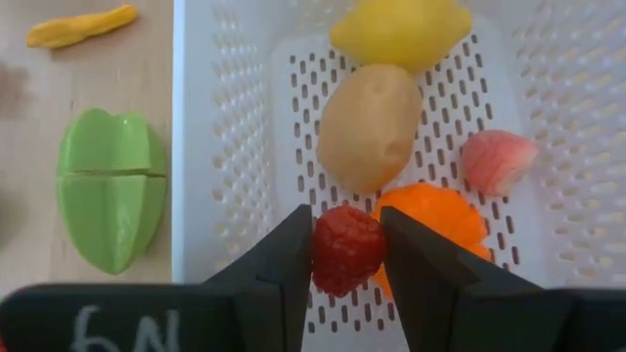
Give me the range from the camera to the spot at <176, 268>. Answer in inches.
3.2
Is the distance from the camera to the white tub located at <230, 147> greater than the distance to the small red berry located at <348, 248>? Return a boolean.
true
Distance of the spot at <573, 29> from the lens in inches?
5.1
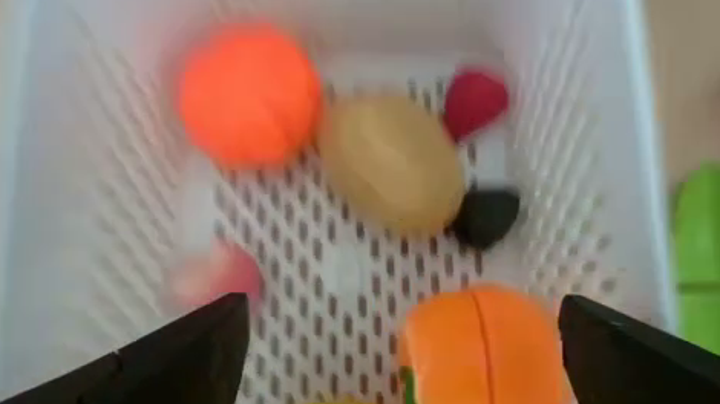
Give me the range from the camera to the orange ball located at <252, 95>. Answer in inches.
6.3
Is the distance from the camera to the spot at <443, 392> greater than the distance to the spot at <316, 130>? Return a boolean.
false
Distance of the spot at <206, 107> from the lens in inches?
6.4
